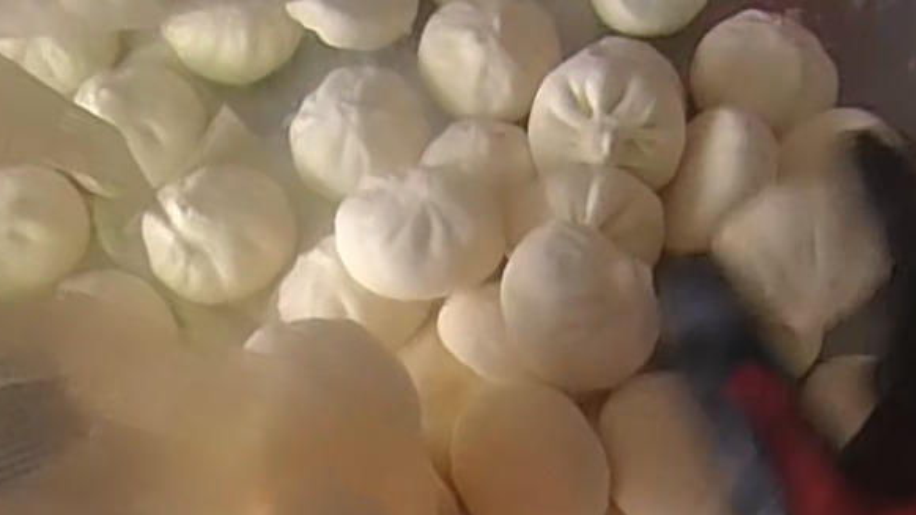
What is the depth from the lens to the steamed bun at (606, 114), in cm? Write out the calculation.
Opposite edges: (528, 115), (686, 115)
Physical size across the line of sight ≈ 7.8 cm
Size in the image = 686 − 528 = 158 px
Focal length ≈ 1010 px
Distance = focal length × physical size ÷ size in the image = 1010 × 7.8 ÷ 158 = 49.9 cm
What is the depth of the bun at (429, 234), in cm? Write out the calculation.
Opposite edges: (335, 236), (505, 236)
Physical size across the line of sight ≈ 7.9 cm
Size in the image = 505 − 335 = 170 px
Distance = focal length × physical size ÷ size in the image = 1010 × 7.9 ÷ 170 = 46.9 cm
